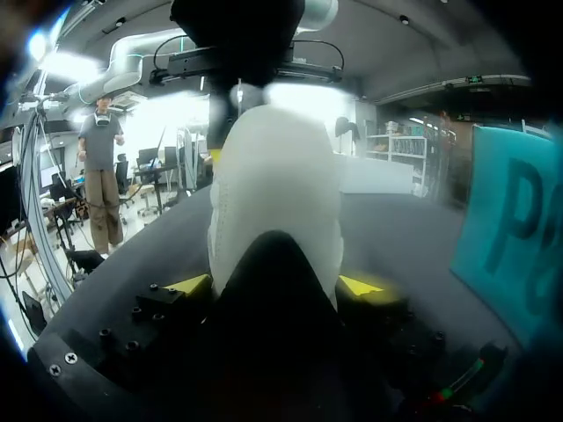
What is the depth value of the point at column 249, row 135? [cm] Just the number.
8

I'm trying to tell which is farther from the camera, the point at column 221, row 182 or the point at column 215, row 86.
point at column 215, row 86

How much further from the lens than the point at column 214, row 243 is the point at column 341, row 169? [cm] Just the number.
38

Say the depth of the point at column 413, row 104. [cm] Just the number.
291

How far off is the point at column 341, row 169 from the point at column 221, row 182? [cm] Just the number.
45

